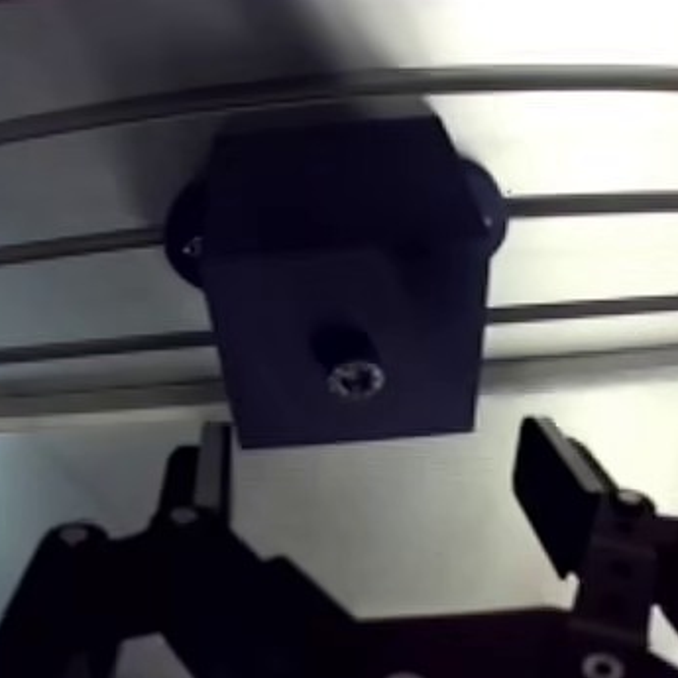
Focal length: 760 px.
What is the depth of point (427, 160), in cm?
20.9
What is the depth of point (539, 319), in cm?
28.7
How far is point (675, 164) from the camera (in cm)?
23.2
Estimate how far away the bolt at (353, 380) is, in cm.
21.3
